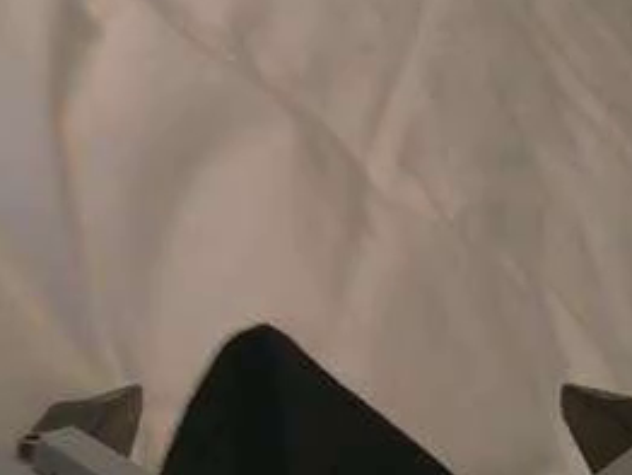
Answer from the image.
Comparing how far pixel (x=425, y=15) and pixel (x=541, y=456) are from the camera, the nearer is pixel (x=541, y=456).
In camera coordinates, pixel (x=104, y=15) has a depth of 10.6 inches.
The camera sees pixel (x=447, y=377) at a depth of 10.8 inches.
